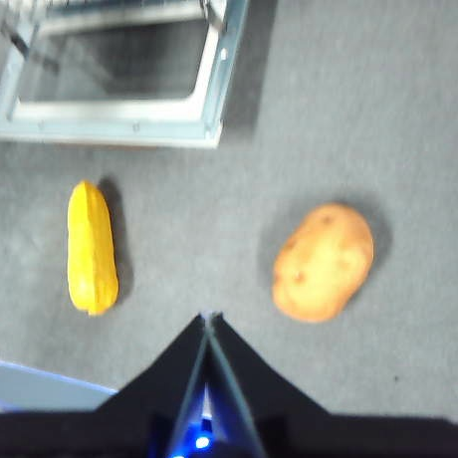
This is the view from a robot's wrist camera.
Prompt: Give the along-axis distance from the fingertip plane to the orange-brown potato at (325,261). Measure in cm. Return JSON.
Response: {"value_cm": 17.7}

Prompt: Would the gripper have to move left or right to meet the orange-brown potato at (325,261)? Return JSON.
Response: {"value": "right"}

